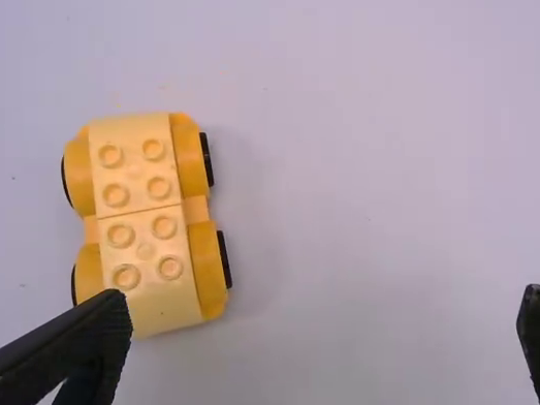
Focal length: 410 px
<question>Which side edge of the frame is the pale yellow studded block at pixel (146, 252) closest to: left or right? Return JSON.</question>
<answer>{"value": "left"}</answer>
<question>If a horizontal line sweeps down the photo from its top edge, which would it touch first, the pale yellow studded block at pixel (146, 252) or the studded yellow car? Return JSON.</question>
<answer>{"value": "the studded yellow car"}</answer>
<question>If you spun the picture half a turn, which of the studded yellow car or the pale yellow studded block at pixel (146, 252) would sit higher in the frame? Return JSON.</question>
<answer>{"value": "the pale yellow studded block"}</answer>
